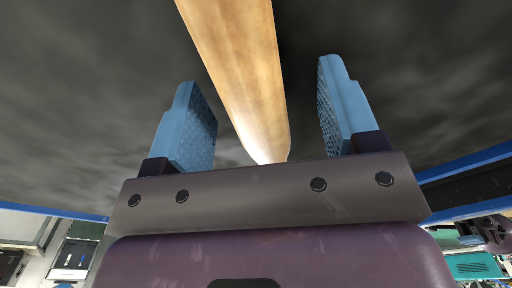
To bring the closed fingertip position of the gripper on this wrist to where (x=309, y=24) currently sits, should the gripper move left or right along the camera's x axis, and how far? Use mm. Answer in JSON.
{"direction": "right", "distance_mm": 24}

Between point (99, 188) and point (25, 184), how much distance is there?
0.279 ft

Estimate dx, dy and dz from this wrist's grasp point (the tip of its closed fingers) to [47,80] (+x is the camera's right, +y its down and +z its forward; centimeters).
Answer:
(-13.3, -1.0, 0.6)

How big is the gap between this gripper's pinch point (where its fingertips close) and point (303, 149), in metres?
0.09

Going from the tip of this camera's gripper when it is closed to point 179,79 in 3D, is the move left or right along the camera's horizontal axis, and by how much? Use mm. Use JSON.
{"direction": "left", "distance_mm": 50}

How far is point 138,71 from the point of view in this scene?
0.13 metres

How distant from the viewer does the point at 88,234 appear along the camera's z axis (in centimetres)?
216.5

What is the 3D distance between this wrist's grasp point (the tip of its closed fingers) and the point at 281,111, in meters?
0.03

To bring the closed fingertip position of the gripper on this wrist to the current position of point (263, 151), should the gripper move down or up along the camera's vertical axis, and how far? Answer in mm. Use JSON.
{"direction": "down", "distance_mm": 34}

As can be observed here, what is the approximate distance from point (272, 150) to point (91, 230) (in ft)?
9.23

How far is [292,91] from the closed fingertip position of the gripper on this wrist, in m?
0.03

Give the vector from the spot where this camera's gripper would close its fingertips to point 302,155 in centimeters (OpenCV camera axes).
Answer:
(4.2, 4.0, 7.7)

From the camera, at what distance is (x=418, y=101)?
0.482 ft

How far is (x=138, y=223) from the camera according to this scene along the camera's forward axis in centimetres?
6.8

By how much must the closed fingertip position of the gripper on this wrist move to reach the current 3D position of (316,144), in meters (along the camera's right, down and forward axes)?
(0.051, 0.030, 0.062)

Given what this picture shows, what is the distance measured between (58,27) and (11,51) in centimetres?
3.8

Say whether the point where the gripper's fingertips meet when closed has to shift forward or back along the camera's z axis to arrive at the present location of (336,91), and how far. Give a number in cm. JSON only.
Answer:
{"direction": "back", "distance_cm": 3.7}

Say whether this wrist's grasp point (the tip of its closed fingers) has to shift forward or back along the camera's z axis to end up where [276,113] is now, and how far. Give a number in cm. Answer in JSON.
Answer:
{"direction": "back", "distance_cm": 2.2}

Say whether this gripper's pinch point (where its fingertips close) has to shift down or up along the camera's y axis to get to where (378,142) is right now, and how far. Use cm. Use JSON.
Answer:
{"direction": "down", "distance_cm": 2.9}

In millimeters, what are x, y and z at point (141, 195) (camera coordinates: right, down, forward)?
(-39, 18, 73)
